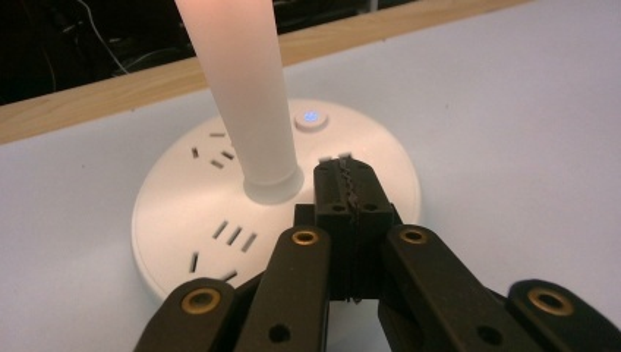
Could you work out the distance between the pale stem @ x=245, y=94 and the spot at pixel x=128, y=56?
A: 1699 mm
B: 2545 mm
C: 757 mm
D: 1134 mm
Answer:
A
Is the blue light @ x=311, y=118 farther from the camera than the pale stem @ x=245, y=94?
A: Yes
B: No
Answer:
A
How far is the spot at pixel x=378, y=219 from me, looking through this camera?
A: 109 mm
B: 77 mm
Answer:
B
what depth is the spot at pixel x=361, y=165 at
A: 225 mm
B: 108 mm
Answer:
B
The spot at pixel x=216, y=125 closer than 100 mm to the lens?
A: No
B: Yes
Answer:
A
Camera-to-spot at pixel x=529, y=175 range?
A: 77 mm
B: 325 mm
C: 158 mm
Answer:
C
